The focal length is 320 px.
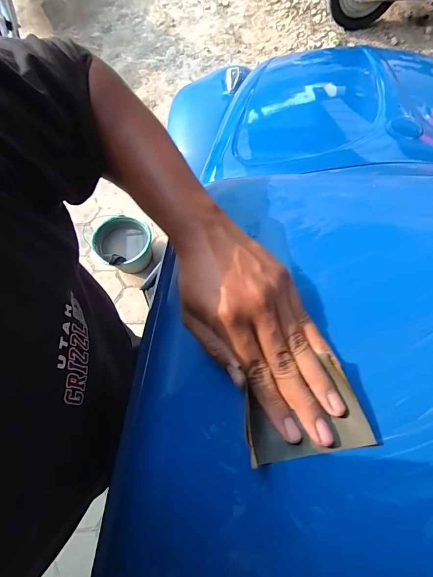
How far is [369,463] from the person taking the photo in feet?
0.779

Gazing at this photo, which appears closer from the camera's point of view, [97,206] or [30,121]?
[30,121]

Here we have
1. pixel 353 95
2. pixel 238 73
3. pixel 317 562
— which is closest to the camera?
pixel 317 562

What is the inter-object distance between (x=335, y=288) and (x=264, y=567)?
0.233m

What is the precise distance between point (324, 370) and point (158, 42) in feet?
8.985

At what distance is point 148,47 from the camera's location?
2.270m

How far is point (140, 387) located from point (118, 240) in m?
1.416

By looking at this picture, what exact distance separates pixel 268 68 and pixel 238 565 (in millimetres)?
1481

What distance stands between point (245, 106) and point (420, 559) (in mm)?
1404

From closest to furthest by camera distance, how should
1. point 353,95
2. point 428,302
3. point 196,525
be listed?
point 196,525 < point 428,302 < point 353,95

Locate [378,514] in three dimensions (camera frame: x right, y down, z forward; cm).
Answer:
(11.4, 15.8, 22.3)

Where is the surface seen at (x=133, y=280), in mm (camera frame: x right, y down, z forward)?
(-453, -41, 1735)

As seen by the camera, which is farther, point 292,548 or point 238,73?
point 238,73

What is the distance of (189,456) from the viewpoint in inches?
11.39

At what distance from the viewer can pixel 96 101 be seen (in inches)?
12.95

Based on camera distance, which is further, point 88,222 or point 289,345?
point 88,222

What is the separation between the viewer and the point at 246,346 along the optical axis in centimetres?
26.2

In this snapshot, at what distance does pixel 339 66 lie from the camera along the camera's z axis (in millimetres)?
1359

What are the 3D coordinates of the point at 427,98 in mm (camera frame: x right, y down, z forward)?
(934, -839, 1406)

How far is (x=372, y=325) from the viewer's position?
0.942 feet

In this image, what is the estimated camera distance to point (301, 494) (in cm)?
24.0

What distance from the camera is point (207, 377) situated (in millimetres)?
312

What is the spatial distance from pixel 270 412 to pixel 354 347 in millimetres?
95
